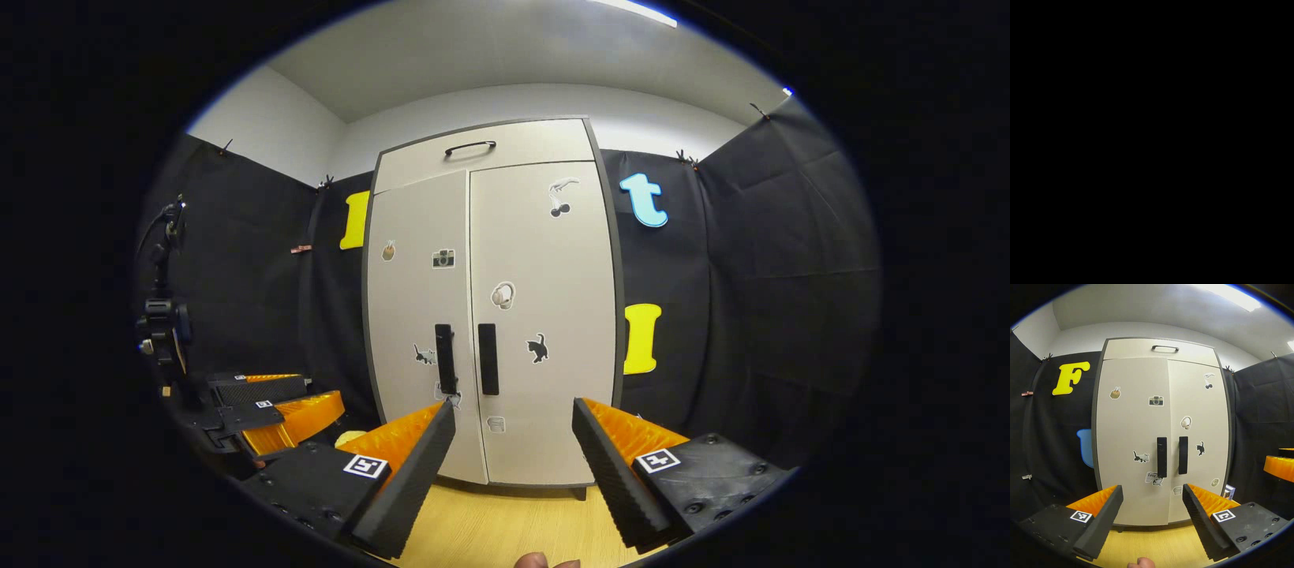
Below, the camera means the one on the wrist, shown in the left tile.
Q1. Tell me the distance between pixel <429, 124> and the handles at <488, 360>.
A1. 57.7 inches.

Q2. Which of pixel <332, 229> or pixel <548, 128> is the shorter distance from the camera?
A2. Pixel <548, 128>.

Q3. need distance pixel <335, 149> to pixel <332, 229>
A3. 33.7 inches.

